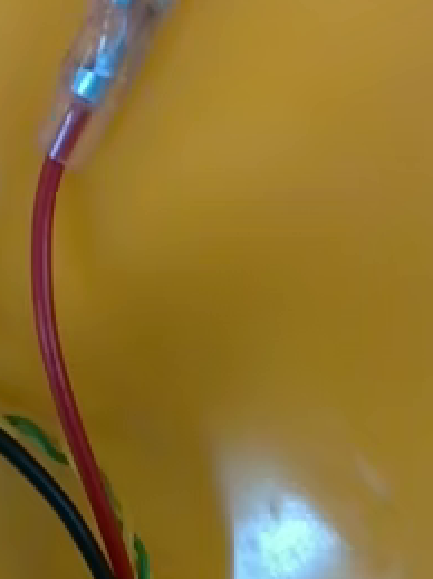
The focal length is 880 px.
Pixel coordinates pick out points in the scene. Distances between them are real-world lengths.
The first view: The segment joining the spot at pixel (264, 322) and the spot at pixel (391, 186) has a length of 1.9 cm.
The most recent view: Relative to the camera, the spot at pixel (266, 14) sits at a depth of 7.9 cm.
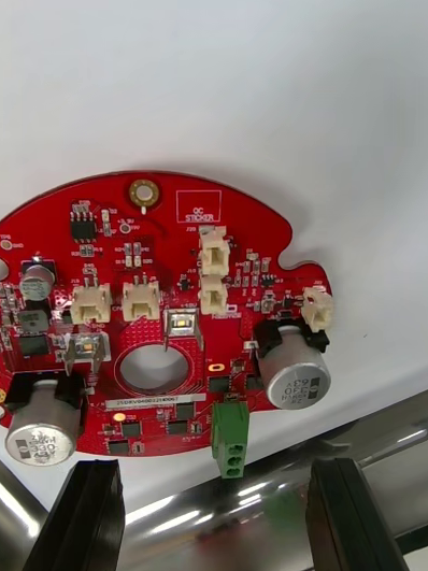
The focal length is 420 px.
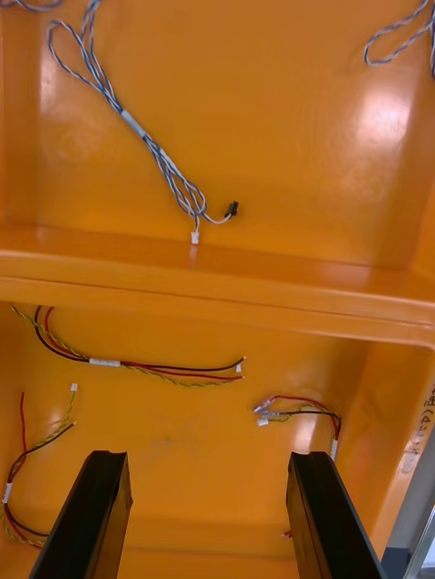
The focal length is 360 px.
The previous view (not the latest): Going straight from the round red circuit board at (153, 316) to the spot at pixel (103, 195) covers 3.0 cm.
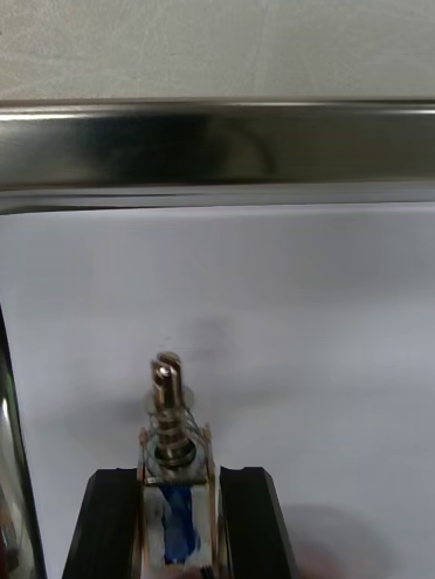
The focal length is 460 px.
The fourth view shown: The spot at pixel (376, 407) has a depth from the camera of 12.8 cm.
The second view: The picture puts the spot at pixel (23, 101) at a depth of 9.1 cm.
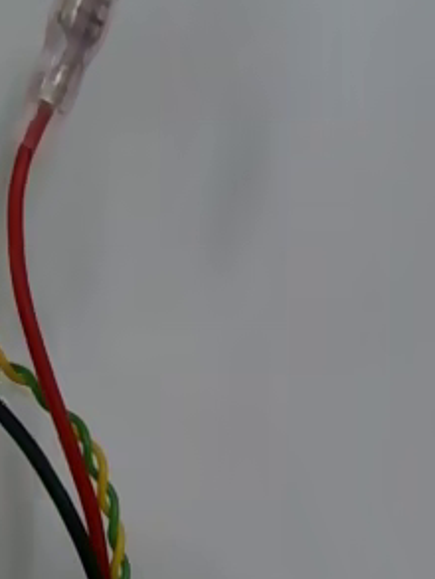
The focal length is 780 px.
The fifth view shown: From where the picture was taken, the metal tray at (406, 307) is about 14.4 cm away.
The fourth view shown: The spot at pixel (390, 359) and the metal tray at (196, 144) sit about 8.4 cm from each other.
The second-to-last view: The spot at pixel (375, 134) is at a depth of 6.9 cm.
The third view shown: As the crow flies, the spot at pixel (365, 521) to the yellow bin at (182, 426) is 16.8 cm.
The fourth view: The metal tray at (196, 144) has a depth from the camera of 6.5 cm.
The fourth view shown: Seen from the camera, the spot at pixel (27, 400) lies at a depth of 10.9 cm.
